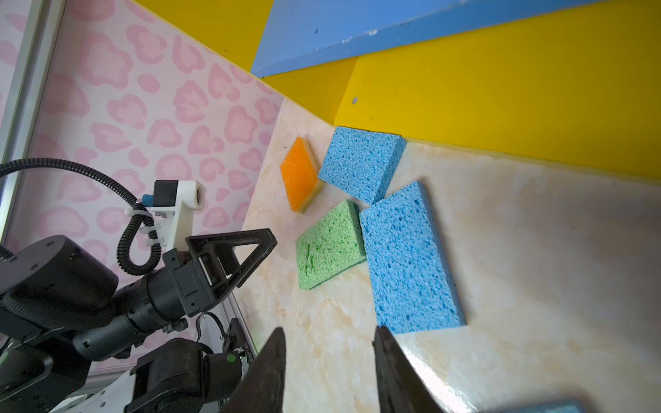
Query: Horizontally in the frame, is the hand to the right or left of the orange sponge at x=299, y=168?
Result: right
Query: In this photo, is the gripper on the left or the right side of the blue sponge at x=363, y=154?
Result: left
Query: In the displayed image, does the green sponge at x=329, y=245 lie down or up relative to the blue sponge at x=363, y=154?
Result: down
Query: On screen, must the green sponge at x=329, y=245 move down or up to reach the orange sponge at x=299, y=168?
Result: up
